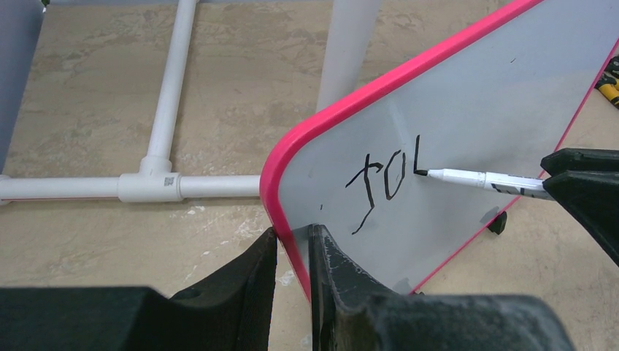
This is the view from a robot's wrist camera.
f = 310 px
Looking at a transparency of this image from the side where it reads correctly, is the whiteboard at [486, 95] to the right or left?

right

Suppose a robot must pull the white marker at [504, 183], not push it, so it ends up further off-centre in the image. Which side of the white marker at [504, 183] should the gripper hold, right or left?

right

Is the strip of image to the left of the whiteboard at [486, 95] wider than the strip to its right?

yes

